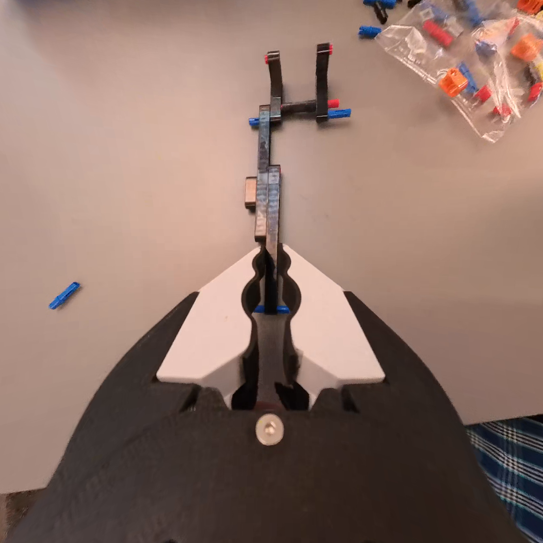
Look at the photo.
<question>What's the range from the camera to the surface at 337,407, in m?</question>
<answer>0.06</answer>
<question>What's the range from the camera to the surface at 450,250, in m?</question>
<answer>0.15</answer>
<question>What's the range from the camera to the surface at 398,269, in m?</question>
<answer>0.15</answer>
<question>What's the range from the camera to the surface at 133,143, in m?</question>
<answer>0.18</answer>
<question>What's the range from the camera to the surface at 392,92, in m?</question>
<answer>0.17</answer>
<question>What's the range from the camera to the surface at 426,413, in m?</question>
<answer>0.06</answer>
